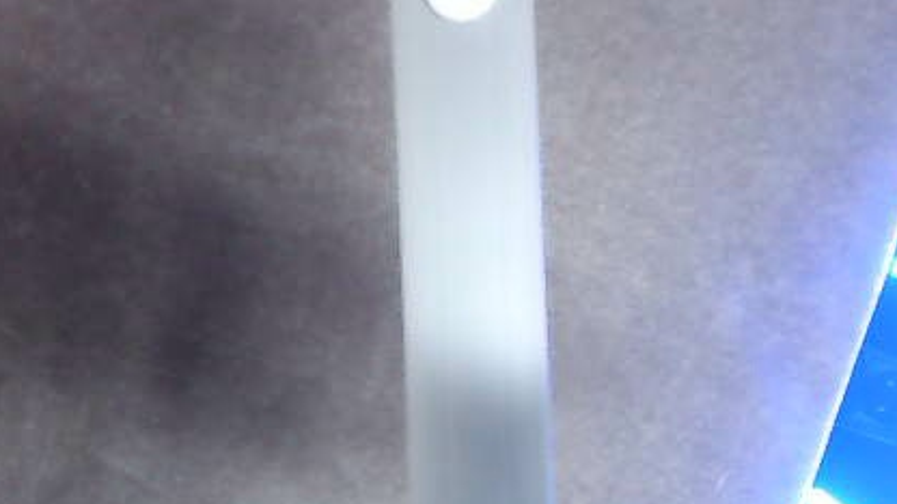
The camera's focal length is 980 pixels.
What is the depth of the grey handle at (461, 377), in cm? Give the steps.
Real span ≈ 1.7 cm
Edge pixels: (406, 379), (548, 374)
Span in pixels = √((548 − 406)² + (379 − 374)²) = 142 px
Distance from the camera = focal length × real span / span in pixels = 980 × 1.7 / 142 = 11.7 cm
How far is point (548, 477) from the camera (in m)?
0.117
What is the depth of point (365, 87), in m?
0.245
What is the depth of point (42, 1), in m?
0.246
